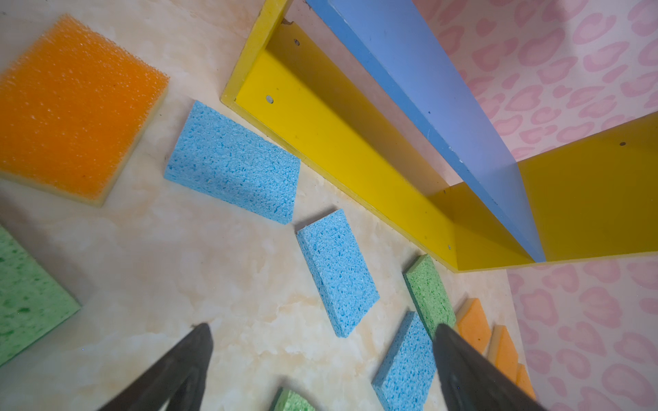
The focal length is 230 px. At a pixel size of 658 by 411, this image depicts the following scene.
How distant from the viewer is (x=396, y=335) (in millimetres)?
314

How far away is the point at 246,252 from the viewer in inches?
8.67

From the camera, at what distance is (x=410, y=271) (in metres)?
0.357

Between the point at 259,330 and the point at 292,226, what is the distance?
0.102 m

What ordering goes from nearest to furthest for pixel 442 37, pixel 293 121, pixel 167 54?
pixel 167 54
pixel 293 121
pixel 442 37

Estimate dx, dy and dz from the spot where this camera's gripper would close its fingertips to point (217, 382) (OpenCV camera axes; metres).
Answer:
(-0.078, 0.077, 0.084)

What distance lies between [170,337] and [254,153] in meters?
0.162

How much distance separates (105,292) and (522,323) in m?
0.928

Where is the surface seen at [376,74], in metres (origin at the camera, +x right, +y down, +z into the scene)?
(0.047, -0.101, 0.189)

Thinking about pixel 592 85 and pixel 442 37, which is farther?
pixel 592 85

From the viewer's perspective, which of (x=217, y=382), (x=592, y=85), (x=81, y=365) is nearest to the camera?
(x=81, y=365)

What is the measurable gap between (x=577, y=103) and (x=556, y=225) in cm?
40.8

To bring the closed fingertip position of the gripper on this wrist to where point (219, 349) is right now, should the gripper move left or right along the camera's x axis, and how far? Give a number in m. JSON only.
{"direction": "left", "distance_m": 0.080}

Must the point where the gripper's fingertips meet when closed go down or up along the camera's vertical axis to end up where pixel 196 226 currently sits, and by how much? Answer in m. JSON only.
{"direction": "up", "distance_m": 0.033}

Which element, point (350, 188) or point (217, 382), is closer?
point (217, 382)

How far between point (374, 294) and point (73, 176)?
297 mm

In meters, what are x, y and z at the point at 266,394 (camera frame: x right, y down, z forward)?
(-0.046, 0.152, 0.197)

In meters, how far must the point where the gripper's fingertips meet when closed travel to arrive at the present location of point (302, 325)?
0.155

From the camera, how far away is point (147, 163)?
0.189 m

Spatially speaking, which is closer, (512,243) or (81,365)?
(81,365)

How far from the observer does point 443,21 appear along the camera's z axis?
46.9 centimetres

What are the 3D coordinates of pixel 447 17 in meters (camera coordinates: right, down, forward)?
(0.257, -0.355, 0.463)

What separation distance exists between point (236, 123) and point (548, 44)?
652mm

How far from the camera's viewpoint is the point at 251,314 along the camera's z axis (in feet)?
0.679

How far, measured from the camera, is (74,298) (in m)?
0.141

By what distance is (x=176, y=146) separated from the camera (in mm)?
193

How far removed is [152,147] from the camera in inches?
7.69
